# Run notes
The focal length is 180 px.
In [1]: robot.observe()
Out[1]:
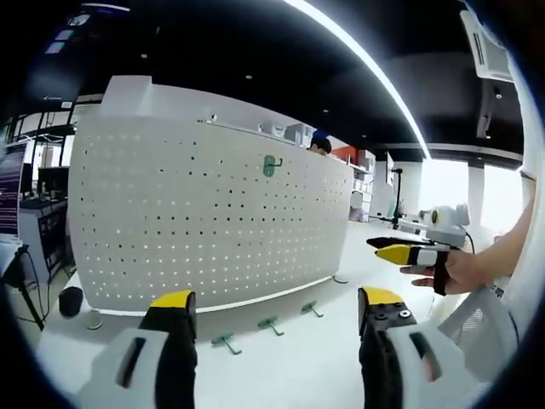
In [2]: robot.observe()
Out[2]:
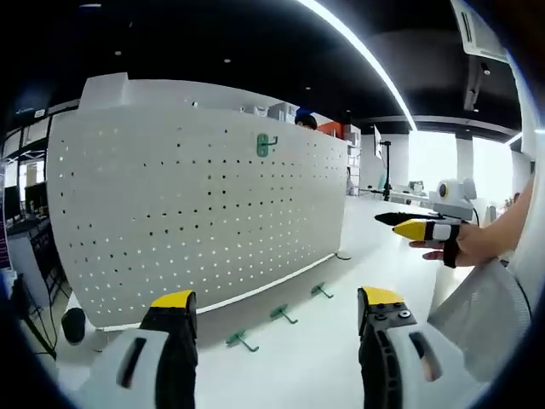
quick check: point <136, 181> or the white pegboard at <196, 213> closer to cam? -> point <136, 181>
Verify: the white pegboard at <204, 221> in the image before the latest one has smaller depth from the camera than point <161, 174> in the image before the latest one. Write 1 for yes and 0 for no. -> 0
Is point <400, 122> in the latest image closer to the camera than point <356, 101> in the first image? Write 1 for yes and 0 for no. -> 0
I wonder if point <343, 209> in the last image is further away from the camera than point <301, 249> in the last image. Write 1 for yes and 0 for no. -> 1
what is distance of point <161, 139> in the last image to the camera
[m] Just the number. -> 0.209
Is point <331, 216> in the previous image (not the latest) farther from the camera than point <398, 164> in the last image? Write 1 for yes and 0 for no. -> 0
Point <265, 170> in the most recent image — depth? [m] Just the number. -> 0.336
